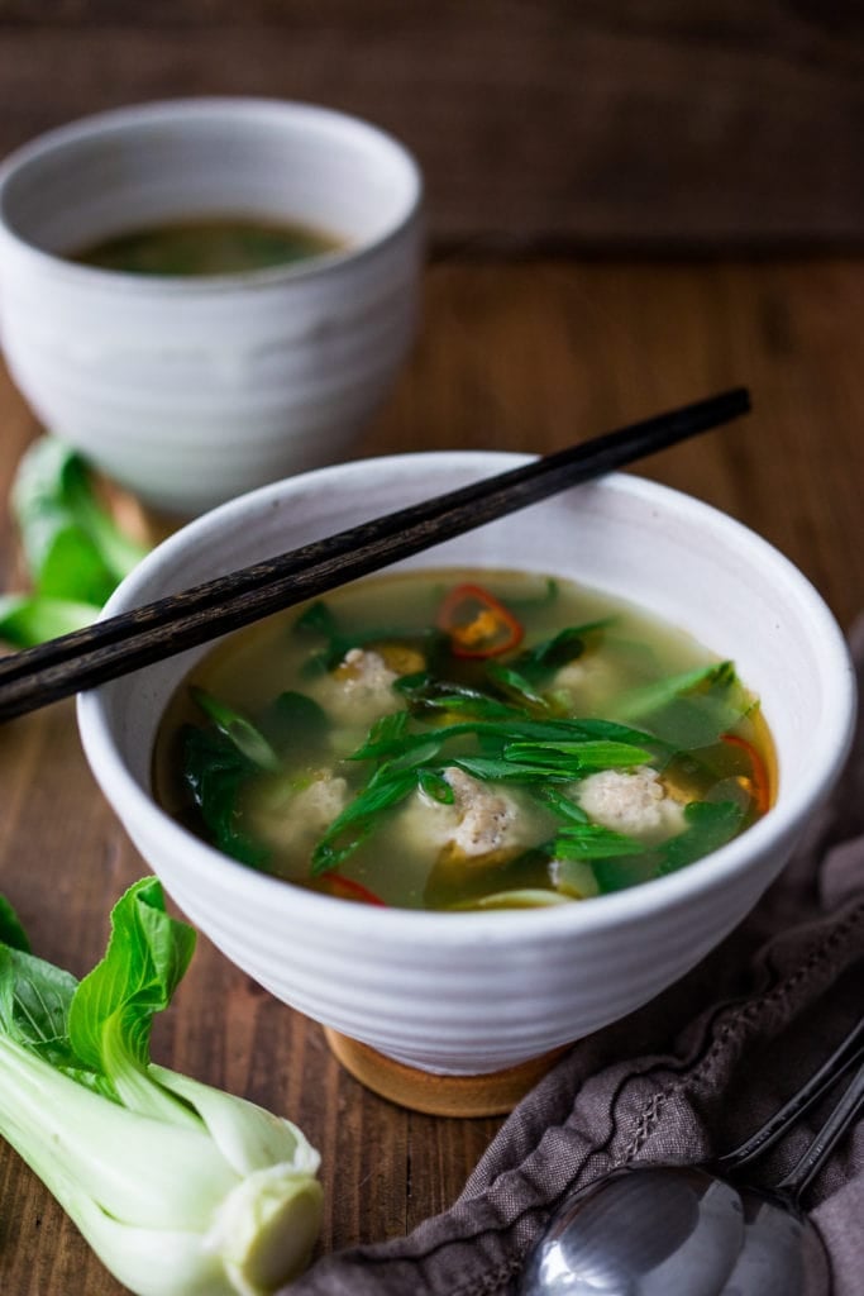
Operator: What gripper opening do I need for the red chili slice at (478, 623)? Reply in plain English.
Robot: Something like 1.8 centimeters.
Operator: I'd like the distance from the camera to the red chili slice at (478, 623). Reply in plain English.
Robot: About 47.2 centimeters.
